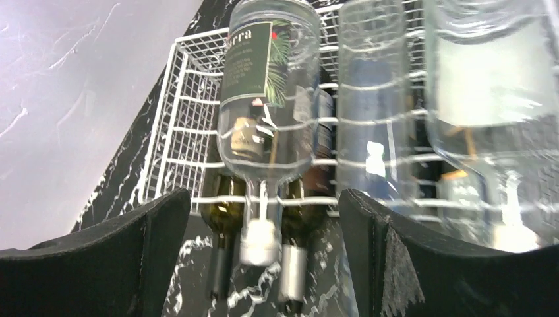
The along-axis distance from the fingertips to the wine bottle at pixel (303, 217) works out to 7.2 cm.
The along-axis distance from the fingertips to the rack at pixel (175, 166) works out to 13.4 cm.
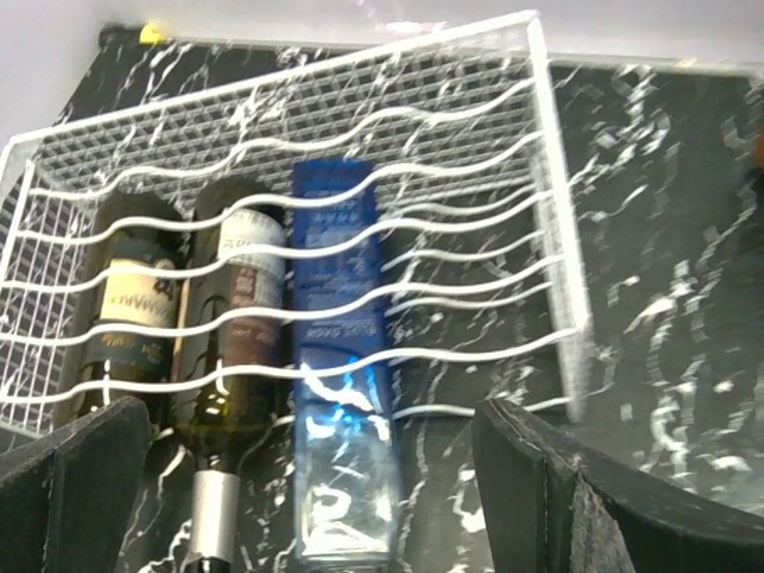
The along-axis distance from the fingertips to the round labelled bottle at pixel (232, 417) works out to 13.3 cm.
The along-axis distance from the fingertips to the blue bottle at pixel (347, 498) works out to 6.9 cm.
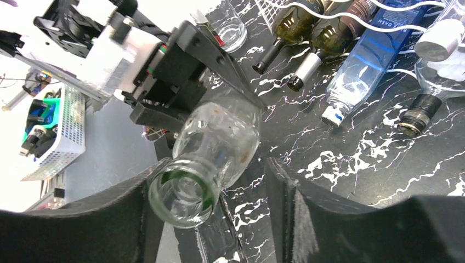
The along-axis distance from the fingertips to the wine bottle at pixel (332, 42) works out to 30.7 cm.
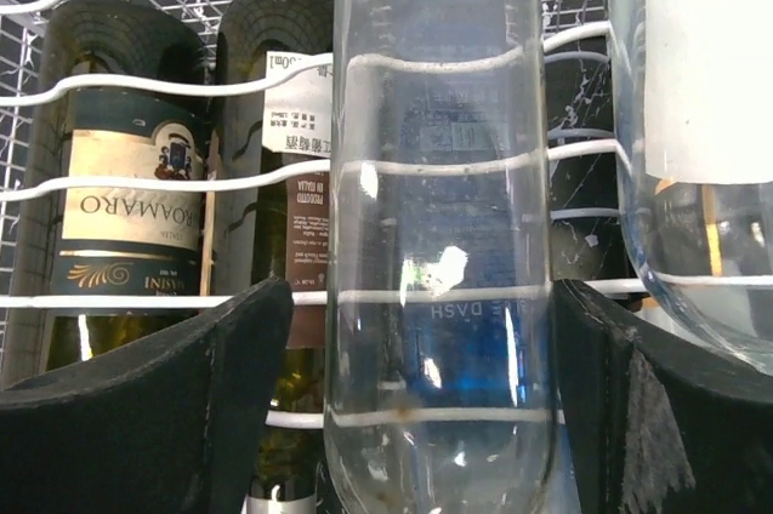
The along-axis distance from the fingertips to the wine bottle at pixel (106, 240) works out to 5.9 cm.
